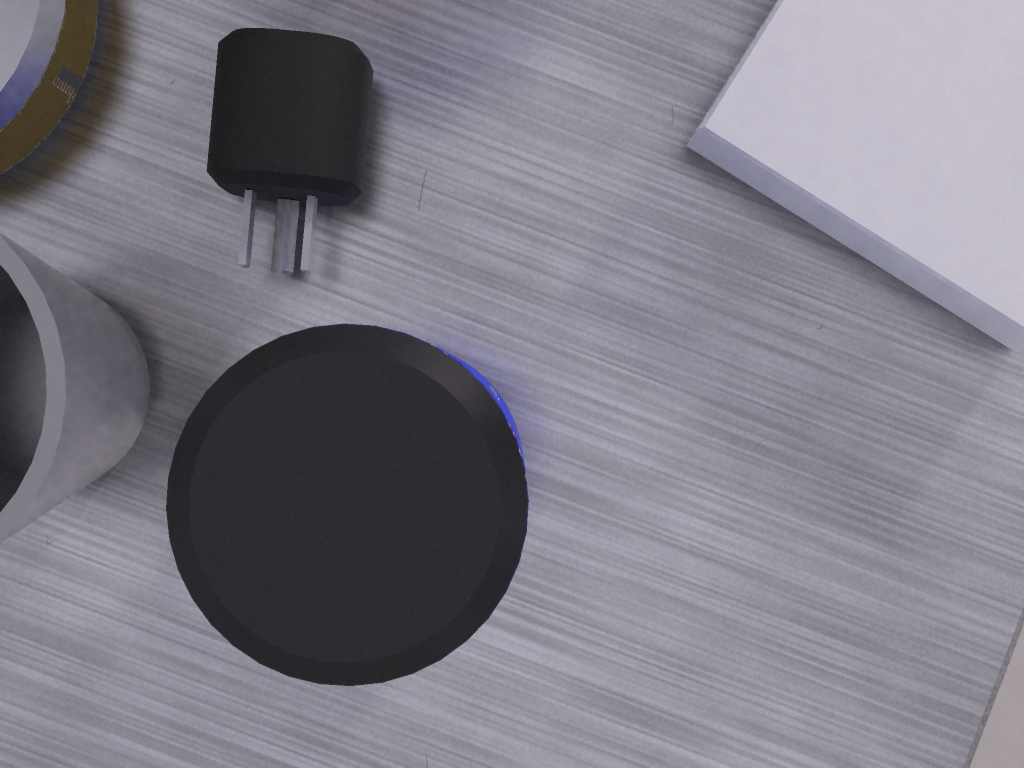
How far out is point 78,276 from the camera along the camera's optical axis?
39.2 cm

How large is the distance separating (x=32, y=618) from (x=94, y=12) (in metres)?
0.132

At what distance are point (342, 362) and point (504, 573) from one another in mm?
39

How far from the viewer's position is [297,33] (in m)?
0.356

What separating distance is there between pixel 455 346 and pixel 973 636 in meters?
0.130

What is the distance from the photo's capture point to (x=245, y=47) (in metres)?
0.355

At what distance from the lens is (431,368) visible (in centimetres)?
25.9

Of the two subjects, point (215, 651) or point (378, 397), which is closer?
point (378, 397)

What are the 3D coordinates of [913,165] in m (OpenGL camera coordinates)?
(0.082, 0.044, -0.364)

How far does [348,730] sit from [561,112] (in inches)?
5.63

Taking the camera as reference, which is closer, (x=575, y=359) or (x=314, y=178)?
(x=314, y=178)

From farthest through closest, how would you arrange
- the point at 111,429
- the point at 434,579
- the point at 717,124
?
1. the point at 717,124
2. the point at 111,429
3. the point at 434,579

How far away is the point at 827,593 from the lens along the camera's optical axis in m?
0.392

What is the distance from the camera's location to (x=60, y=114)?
386 millimetres

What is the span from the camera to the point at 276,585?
0.258 m

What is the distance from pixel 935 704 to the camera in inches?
15.44

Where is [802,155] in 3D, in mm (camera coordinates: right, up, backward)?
(59, 46, -364)
